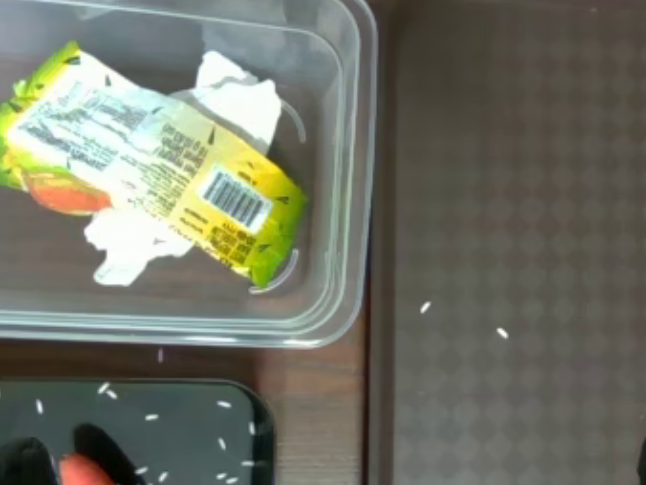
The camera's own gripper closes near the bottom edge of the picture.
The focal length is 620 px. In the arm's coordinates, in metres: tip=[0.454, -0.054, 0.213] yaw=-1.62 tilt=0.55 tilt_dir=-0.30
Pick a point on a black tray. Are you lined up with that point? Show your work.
Black tray: at (559, 65)
Going straight down, the gripper lands at: (278, 348)
Error right in the image ~ 0.148 m
Error up in the image ~ 0.153 m
Image right, in the arm's axes = (cos(yaw), sin(yaw)) = (cos(-1.62), sin(-1.62)) = (-0.049, -0.999)
Image up, in the arm's axes = (-sin(yaw), cos(yaw)) = (0.999, -0.049)
Move = error right * image right + error up * image up = 0.148 * (-0.049, -0.999) + 0.153 * (0.999, -0.049) = (0.146, -0.155) m
Goal = tip + move = (0.454, -0.054) + (0.146, -0.155) = (0.600, -0.209) m
Distance to move = sqrt(0.146**2 + (-0.155)**2) = 0.213 m
Lined up (within 0.02 m)? 0.213 >= 0.02, so no
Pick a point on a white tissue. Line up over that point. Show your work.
White tissue: at (232, 96)
Going straight down, the gripper lands at: (278, 348)
Error right in the image ~ -0.026 m
Error up in the image ~ 0.117 m
Image right, in the arm's axes = (cos(yaw), sin(yaw)) = (cos(-1.62), sin(-1.62)) = (-0.049, -0.999)
Image up, in the arm's axes = (-sin(yaw), cos(yaw)) = (0.999, -0.049)
Move = error right * image right + error up * image up = -0.026 * (-0.049, -0.999) + 0.117 * (0.999, -0.049) = (0.118, 0.020) m
Goal = tip + move = (0.454, -0.054) + (0.118, 0.020) = (0.572, -0.034) m
Distance to move = sqrt(0.118**2 + 0.020**2) = 0.120 m
Lined up already (within 0.02 m)? 0.120 >= 0.02, so no
